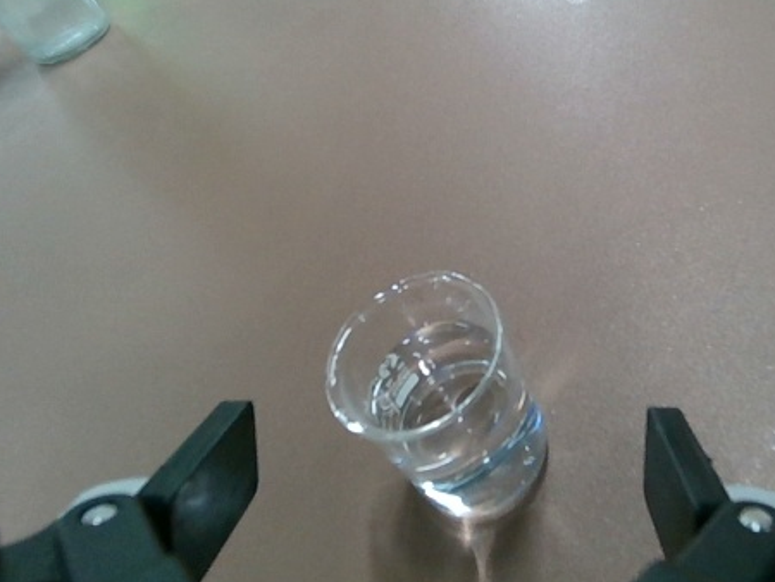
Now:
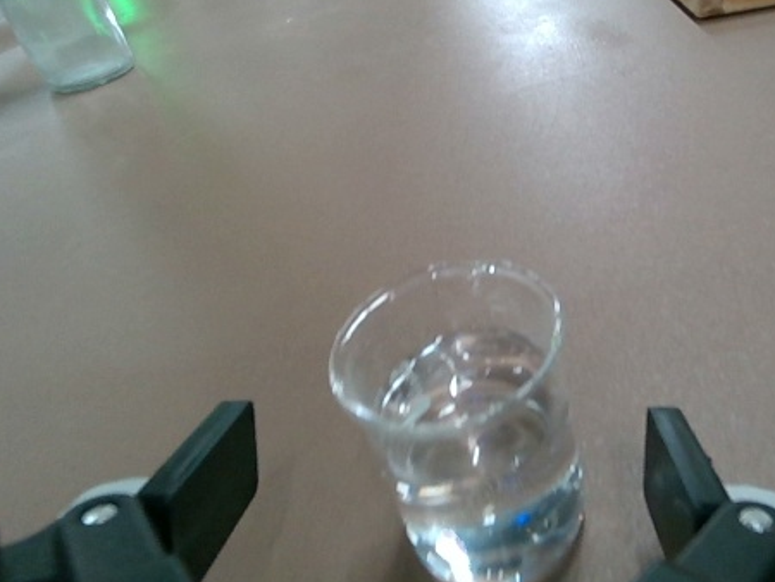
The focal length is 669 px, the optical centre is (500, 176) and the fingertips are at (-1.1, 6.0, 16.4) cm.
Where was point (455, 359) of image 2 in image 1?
[426, 352]
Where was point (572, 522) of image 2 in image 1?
[538, 451]
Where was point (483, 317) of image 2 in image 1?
[444, 313]
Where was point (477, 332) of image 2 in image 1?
[441, 327]
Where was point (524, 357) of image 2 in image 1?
[481, 343]
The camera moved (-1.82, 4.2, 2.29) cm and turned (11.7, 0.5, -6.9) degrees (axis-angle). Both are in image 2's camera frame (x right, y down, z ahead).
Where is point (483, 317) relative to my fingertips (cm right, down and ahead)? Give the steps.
In image 1: (444, 313)
Lens distortion: small
Without the rotation = (444, 313) rotated by (-11.7, -0.5, 6.9) degrees = (409, 455)
Disparity in y = 455 − 317 = 138 px
Pixels from centre = 455 − 176 = 279 px
Depth = (focal length × move down − pixels from centre × move ahead) ÷ disparity = (669 × 4.2 − 279 × 2.29) ÷ 138 = (2809.8 − 638.91) ÷ 138 = 2170.89 ÷ 138 = 15.7 cm
Right of the camera = (x − centre x) × depth ÷ focal length = (483 − 500) × 15.7 ÷ 669 = -0.4 cm
Down from the camera = (y − centre y) × depth ÷ focal length = (317 − 176) × 15.7 ÷ 669 = 3.3 cm
From the fingertips = (right, down, depth) − fingertips = (-0.4, 3.3, 15.7) − (-1.1, 6.0, 16.4) = (0.7, -2.7, -0.7) cm
Is that point where the fingertips would close? no
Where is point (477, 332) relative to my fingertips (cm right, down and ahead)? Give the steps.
In image 1: (441, 327)
Lens distortion: small
Without the rotation = (441, 327) rotated by (-11.7, -0.5, 6.9) degrees = (403, 470)
Disparity in y = 470 − 332 = 138 px
Pixels from centre = 470 − 176 = 294 px
Depth = (focal length × move down − pixels from centre × move ahead) ÷ disparity = (669 × 4.2 − 294 × 2.29) ÷ 138 = (2809.8 − 673.26) ÷ 138 = 2136.54 ÷ 138 = 15.5 cm
Right of the camera = (x − centre x) × depth ÷ focal length = (477 − 500) × 15.5 ÷ 669 = -0.5 cm
Down from the camera = (y − centre y) × depth ÷ focal length = (332 − 176) × 15.5 ÷ 669 = 3.6 cm
From the fingertips = (right, down, depth) − fingertips = (-0.5, 3.6, 15.5) − (-1.1, 6.0, 16.4) = (0.6, -2.4, -0.9) cm
Is that point where the fingertips would close? no
